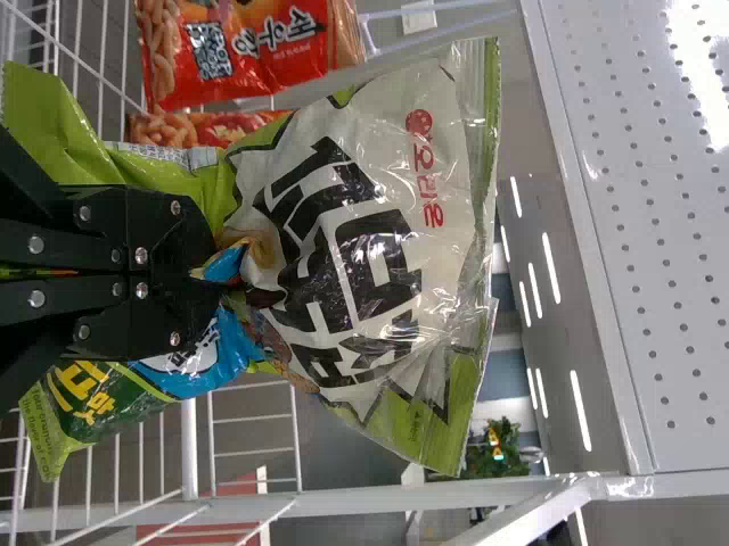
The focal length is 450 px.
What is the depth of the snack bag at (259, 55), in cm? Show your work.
Actual span ≈ 20.1 cm
Opposite edges: (141, 55), (362, 55)
Span in pixels = 362 - 141 = 221 px
Distance = focal length × actual span / span in pixels = 450 × 20.1 / 221 = 40.9 cm
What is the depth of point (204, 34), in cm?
40.1
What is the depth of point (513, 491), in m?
0.32
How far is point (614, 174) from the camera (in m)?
0.35
